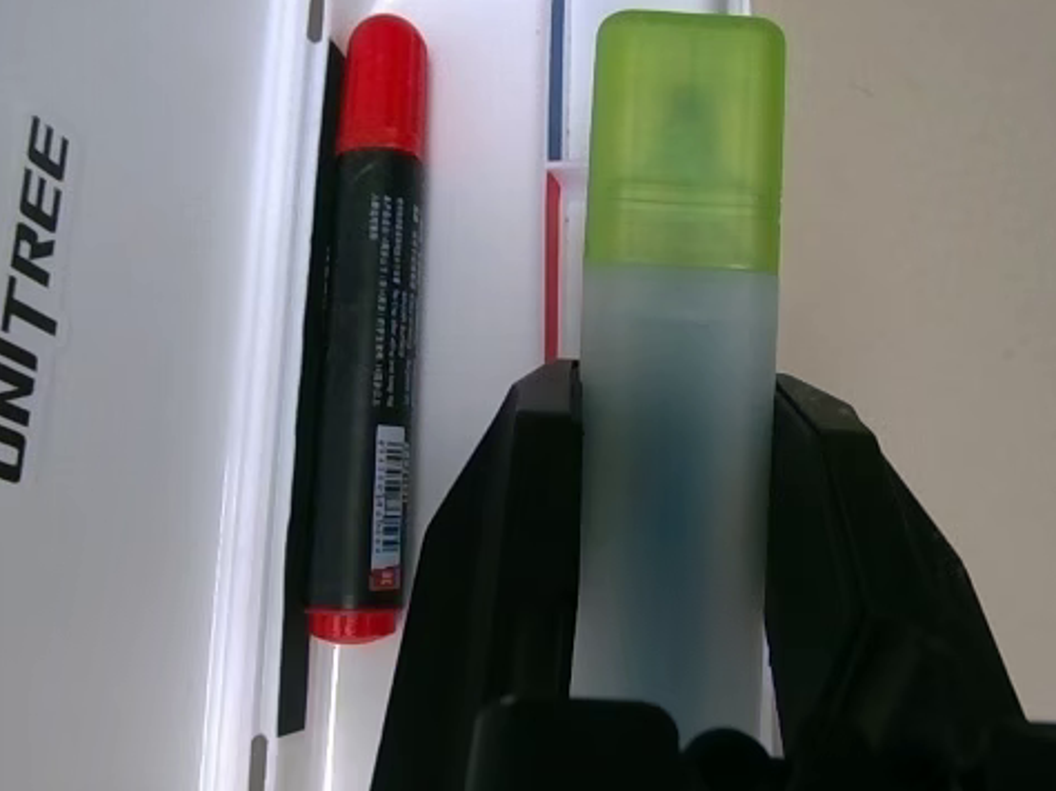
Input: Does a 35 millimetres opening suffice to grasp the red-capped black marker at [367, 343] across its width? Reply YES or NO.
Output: YES.
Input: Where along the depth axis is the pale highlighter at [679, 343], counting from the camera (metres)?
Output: Roughly 0.11 metres.
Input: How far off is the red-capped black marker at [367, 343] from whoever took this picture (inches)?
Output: Roughly 6 inches.
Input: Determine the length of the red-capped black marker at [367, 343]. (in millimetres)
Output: Roughly 124 millimetres.
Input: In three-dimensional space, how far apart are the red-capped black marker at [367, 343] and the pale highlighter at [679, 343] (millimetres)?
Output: Roughly 77 millimetres.
